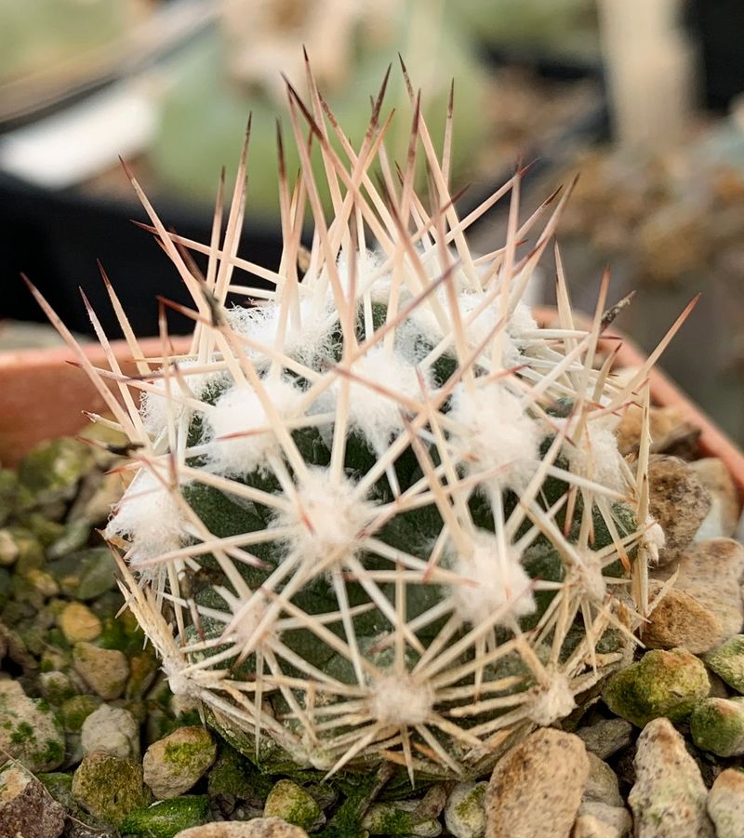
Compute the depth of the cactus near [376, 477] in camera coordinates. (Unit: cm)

I'd estimate 11.0 cm.

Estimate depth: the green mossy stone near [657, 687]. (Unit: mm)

Depth: 124 mm.

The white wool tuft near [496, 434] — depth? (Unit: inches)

Around 4.4 in.

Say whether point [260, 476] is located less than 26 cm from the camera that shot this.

yes

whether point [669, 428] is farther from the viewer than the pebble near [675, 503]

yes

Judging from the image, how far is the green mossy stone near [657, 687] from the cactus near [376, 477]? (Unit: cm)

Straight line: 3.1 cm.

